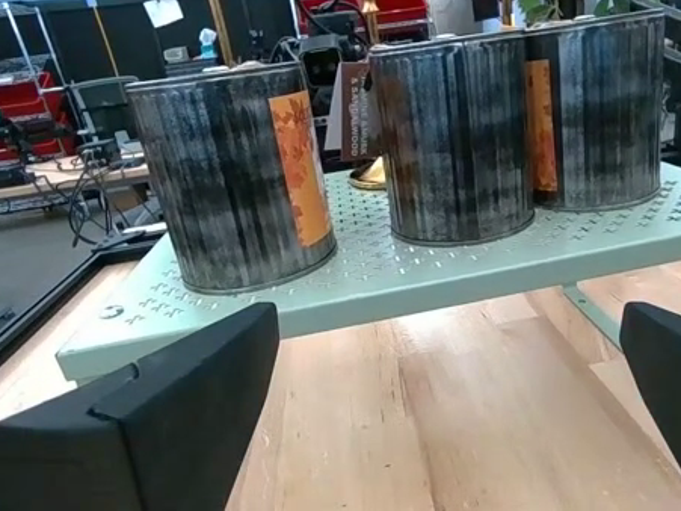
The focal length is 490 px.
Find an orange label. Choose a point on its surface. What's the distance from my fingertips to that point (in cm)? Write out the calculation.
Where the fingertips would meet: pixel (455, 328), depth ≈ 11.0 cm
Orange label: pixel (290, 105), depth ≈ 20.4 cm
Ahead = object depth - fingertip depth = 20.4 - 11.0 = 9.4 cm
Right of the fingertips ≈ -6.0 cm
Down from the fingertips ≈ -7.7 cm
Distance = √(ahead² + right² + down²) = √(9.4² + (-6.0)² + (-7.7)²) = 13.6 cm
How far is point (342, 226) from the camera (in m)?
0.283
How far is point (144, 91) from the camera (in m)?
0.181
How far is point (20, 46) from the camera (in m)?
3.597
